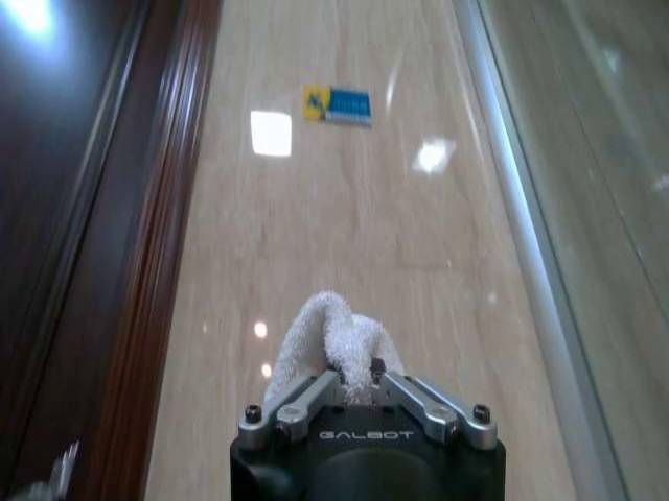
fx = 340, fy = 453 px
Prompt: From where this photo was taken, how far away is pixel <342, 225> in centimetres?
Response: around 50.3 cm

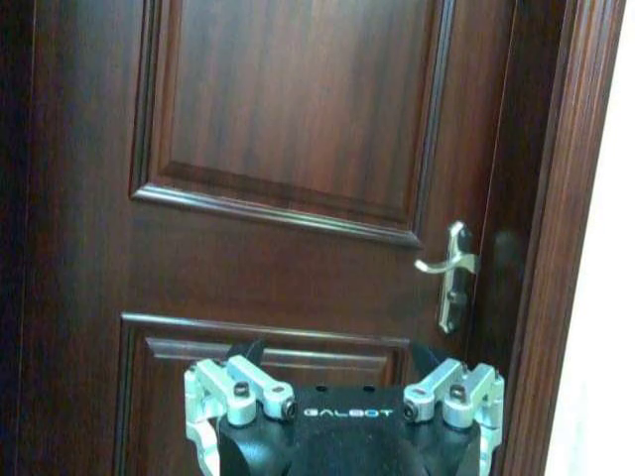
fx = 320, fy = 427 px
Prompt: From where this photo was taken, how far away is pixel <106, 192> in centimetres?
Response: around 42.5 cm

